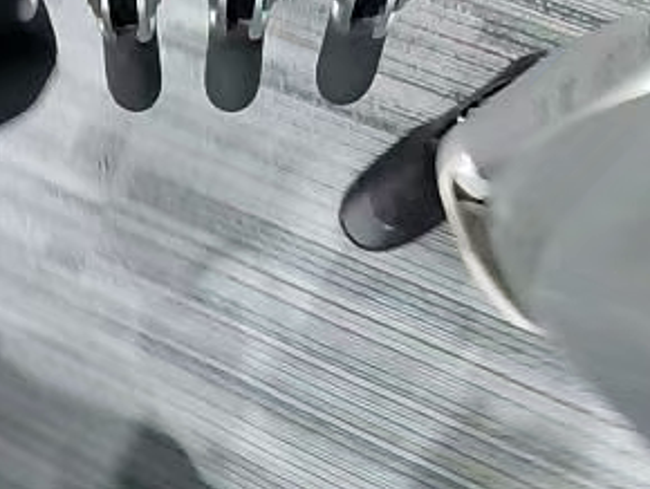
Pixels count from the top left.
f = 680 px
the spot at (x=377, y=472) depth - 22.7 inches
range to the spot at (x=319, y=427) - 22.7 inches
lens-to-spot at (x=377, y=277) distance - 22.5 inches
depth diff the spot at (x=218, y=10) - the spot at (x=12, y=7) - 4.2 inches
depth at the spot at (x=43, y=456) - 23.1 inches
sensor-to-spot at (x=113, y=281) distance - 22.8 inches
